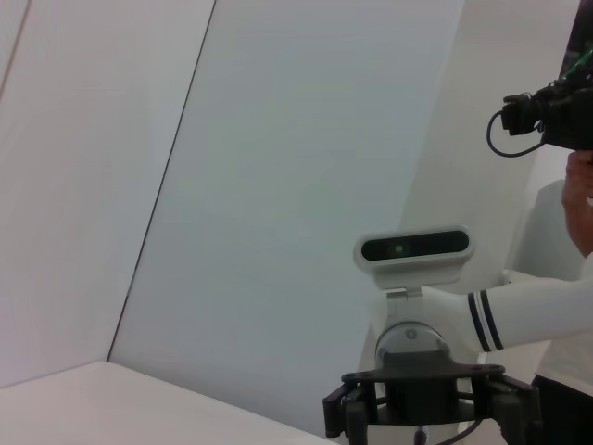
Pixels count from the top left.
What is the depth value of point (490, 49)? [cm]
~171.0 centimeters

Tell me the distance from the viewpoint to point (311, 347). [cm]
~87.6 centimeters

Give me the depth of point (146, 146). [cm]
~82.6 centimeters

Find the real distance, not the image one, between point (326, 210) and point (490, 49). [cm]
~111.9 centimeters

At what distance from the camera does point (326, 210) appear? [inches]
~34.4 inches

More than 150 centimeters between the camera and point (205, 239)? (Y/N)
N

